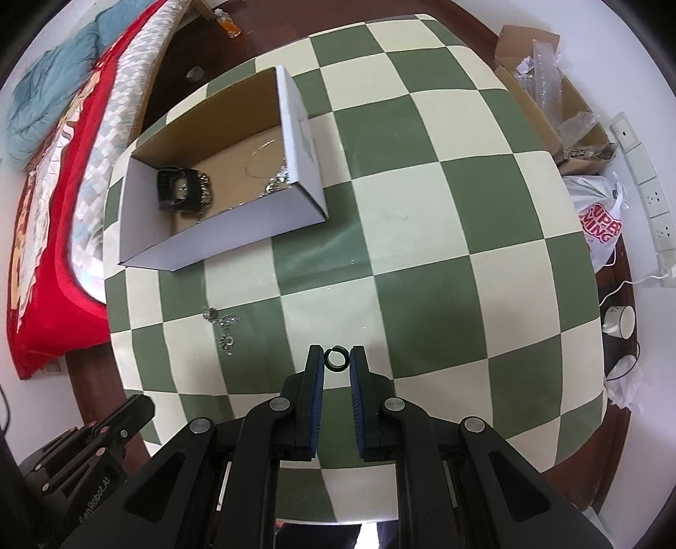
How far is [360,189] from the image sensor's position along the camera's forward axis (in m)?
0.20

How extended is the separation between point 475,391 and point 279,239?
0.20 m

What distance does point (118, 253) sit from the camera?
168 millimetres

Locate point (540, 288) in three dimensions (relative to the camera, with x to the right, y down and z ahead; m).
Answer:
(0.164, 0.001, 0.162)

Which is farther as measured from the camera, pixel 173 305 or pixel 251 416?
pixel 173 305

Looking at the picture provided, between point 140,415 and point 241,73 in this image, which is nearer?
point 140,415

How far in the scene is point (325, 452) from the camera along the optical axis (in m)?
0.19

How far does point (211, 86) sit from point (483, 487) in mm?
434

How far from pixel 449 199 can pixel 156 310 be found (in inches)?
12.24

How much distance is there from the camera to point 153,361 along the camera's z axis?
0.24 meters

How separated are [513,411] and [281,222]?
0.24 meters

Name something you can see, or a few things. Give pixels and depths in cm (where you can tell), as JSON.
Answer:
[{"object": "black watch", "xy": [182, 190]}, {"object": "small dark ring", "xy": [337, 359]}, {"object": "silver chain", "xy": [222, 330]}, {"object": "table", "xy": [465, 211], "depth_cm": 17.9}, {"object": "white bag", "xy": [600, 224]}, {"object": "red blanket", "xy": [47, 254]}]

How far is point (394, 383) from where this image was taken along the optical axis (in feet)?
0.61

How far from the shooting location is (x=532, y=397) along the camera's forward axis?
157 mm

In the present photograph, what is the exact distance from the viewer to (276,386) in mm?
206

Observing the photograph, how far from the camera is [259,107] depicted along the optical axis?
186 millimetres

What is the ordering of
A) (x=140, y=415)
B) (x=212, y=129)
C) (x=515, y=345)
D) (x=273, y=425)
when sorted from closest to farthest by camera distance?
(x=273, y=425) < (x=140, y=415) < (x=515, y=345) < (x=212, y=129)

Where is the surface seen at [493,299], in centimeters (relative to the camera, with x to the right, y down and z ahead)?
(11.9, 1.0, 17.2)
